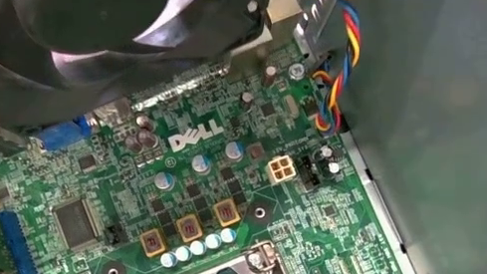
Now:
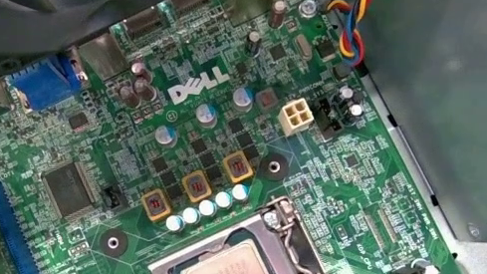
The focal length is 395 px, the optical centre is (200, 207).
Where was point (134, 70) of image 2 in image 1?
[139, 122]
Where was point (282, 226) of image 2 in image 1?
[264, 267]
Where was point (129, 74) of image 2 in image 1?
[135, 123]
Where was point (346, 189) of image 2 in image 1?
[323, 236]
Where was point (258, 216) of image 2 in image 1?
[243, 257]
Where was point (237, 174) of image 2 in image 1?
[226, 219]
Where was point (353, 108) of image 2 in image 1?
[331, 165]
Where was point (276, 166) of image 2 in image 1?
[261, 212]
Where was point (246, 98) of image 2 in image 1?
[237, 151]
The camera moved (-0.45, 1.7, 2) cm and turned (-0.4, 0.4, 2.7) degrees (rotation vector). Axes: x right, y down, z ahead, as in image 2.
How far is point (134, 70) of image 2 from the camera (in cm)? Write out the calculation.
Same point in image 1: (139, 122)
Lens distortion: small
With the camera's turn undone = (139, 122) rotated by (0.4, -0.4, -2.7) degrees = (132, 122)
Disparity in y = 122 - 70 = 52 px
Pixels from centre = 122 - 207 = -85 px
Depth = (focal length × move down - pixels from centre × move ahead) / disparity = (395 × 1.7 - (-85) × 2) / 52 = (671.5 - (-170)) / 52 = 841.5 / 52 = 16.2 cm
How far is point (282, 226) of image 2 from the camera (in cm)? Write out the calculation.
Same point in image 1: (264, 267)
Lens distortion: small
With the camera's turn undone = (264, 267) rotated by (0.4, -0.4, -2.7) degrees = (264, 261)
Disparity in y = 261 - 226 = 35 px
Pixels from centre = 261 - 207 = 54 px
Depth = (focal length × move down - pixels from centre × move ahead) / disparity = (395 × 1.7 - 54 × 2) / 35 = (671.5 - 108) / 35 = 563.5 / 35 = 16.1 cm
